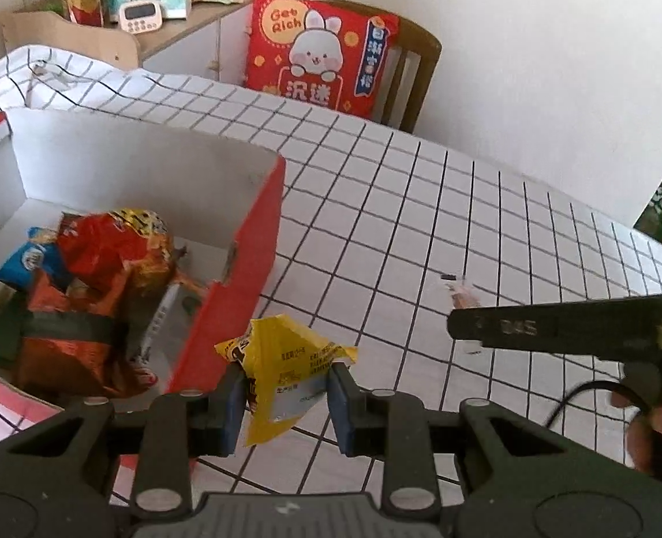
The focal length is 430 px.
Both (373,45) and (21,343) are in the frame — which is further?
(373,45)

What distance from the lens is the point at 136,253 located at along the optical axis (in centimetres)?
26.7

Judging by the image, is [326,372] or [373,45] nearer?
[326,372]

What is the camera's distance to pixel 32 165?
327mm

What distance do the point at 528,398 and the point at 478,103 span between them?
95.6cm

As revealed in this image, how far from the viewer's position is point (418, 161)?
0.51 metres

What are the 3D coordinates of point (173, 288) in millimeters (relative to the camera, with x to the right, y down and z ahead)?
(-96, 12, 252)

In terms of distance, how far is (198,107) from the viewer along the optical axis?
0.52 meters

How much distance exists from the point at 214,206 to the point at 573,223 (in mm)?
439

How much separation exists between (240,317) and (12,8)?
0.79 meters

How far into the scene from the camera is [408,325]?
0.34m

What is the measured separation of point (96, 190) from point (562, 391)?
1.450ft

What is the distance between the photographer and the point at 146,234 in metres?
0.28

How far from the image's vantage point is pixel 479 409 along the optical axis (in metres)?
0.09

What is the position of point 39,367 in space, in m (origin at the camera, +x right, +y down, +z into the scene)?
(-0.157, 0.054, 0.192)

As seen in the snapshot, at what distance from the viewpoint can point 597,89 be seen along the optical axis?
36.20 inches

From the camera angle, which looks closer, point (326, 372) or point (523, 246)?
point (326, 372)

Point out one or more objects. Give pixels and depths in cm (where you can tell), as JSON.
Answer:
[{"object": "red cardboard box", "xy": [234, 301]}, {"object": "red rabbit cushion", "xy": [320, 52], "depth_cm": 92.0}, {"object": "yellow snack packet", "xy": [285, 376], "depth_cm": 13.6}]
